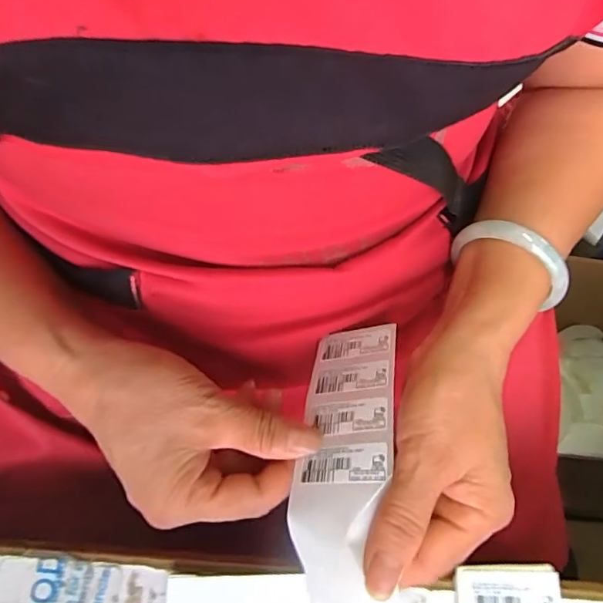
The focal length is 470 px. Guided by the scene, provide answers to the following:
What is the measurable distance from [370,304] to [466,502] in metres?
0.127

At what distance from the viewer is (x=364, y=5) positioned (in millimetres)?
156

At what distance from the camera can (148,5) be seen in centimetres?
14.7

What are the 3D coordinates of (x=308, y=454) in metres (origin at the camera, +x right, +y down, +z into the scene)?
(0.004, 0.078, 0.244)

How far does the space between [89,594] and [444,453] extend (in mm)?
216

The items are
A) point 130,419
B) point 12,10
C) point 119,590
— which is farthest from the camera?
point 119,590

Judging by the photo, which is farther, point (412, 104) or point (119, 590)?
point (119, 590)

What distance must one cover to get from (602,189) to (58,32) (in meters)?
0.289

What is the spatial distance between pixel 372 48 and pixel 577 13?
9.5 cm

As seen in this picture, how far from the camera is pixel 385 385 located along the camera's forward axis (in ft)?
0.838

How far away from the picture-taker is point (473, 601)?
25.3cm

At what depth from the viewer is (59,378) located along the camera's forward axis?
0.230 meters

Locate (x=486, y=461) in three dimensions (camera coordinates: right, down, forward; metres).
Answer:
(0.084, 0.072, 0.209)

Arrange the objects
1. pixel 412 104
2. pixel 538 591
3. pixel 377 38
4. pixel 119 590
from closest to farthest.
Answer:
pixel 377 38 → pixel 412 104 → pixel 538 591 → pixel 119 590

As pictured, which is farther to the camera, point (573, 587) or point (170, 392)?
point (573, 587)

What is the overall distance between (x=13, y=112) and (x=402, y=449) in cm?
20.7

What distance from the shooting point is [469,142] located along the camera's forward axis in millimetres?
277

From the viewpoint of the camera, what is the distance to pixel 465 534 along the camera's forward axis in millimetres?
211

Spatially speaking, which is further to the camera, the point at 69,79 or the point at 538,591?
the point at 538,591

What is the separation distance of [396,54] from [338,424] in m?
0.180

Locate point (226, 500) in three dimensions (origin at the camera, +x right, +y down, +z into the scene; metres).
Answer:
(-0.034, 0.093, 0.229)

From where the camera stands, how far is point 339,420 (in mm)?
252

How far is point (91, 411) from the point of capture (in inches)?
8.92
